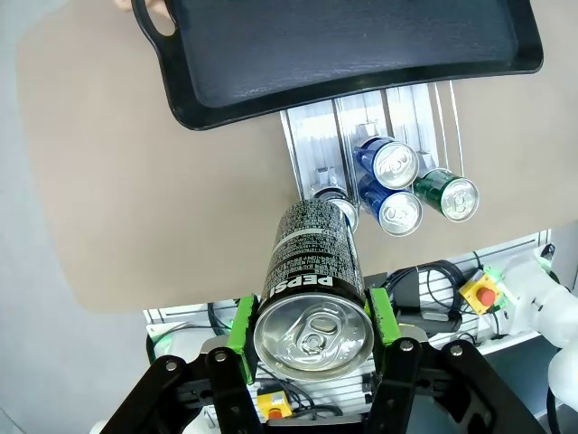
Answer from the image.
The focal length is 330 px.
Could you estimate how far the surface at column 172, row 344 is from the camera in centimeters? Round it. 71 centimeters
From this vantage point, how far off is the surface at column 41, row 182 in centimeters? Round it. 49 centimeters
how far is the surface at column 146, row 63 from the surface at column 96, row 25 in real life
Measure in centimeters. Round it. 13 centimeters
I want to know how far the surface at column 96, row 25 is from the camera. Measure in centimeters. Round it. 41 centimeters
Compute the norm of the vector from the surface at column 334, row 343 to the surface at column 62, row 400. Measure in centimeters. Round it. 283 centimeters
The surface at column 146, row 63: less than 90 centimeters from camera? yes
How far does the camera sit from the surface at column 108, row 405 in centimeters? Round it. 182 centimeters
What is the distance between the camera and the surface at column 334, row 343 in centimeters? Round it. 13 centimeters
